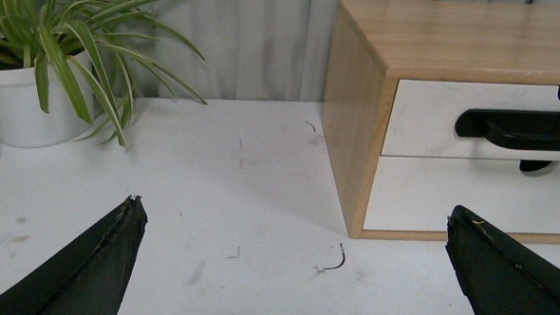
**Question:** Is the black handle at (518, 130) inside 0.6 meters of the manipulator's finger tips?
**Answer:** Yes.

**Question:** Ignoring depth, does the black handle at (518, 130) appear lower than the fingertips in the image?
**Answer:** No.

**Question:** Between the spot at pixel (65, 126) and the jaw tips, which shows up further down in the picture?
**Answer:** The jaw tips.

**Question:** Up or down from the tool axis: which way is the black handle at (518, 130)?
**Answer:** Down.

